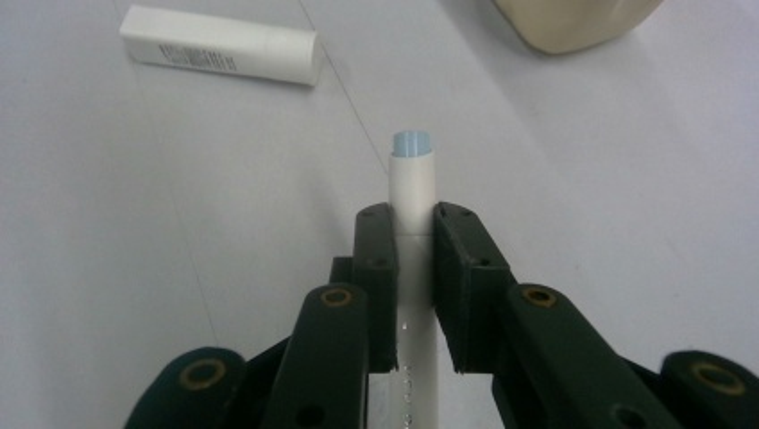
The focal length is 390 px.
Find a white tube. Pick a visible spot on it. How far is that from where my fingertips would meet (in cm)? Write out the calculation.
Where the fingertips would meet: at (409, 244), depth ~ 11.2 cm
White tube: at (178, 40), depth ~ 17.4 cm
Ahead = object depth - fingertip depth = 17.4 - 11.2 = 6.2 cm
Right of the fingertips ~ -9.9 cm
Down from the fingertips ~ -8.7 cm
Distance = sqrt(ahead**2 + right**2 + down**2) = sqrt(6.2**2 + (-9.9)**2 + (-8.7)**2) = 14.6 cm
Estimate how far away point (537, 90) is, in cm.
20.5
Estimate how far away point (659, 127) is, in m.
0.204
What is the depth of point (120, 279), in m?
0.155
